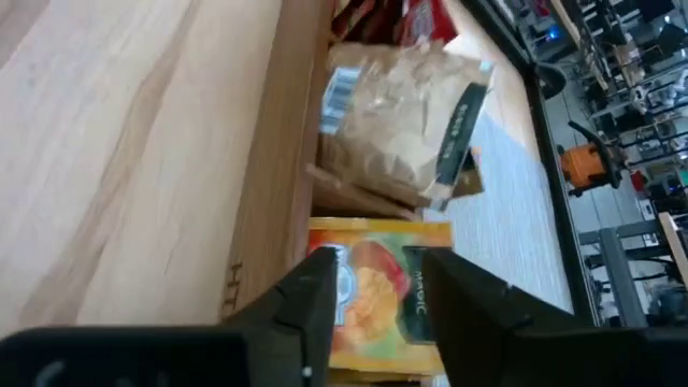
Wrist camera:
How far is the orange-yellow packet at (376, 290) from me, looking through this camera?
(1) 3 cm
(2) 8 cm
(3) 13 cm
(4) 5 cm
3
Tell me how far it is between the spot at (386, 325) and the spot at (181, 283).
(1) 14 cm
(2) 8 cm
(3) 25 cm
2
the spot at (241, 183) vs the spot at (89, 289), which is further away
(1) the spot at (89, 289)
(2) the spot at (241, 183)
2
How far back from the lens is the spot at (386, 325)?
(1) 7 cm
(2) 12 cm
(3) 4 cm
2
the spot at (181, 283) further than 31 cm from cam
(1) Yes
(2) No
2
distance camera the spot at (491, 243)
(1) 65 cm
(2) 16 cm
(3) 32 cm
3
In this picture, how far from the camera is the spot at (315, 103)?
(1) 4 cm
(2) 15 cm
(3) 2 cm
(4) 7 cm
2
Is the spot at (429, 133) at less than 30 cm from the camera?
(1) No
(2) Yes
2
